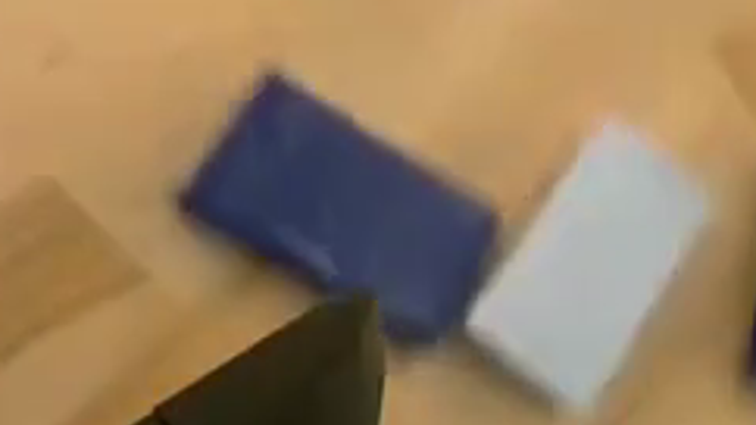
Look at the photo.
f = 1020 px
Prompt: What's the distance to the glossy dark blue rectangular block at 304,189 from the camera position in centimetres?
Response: I'd say 21.7 cm.

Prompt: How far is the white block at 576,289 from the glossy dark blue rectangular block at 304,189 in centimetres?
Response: Somewhere around 6.4 cm.

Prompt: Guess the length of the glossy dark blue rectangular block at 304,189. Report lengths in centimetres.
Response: Looks like 6.3 cm.

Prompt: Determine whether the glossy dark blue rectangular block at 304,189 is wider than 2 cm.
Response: yes

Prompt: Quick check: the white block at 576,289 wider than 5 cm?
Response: no

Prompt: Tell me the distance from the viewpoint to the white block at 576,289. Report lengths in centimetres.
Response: The white block at 576,289 sits about 22.9 cm away.

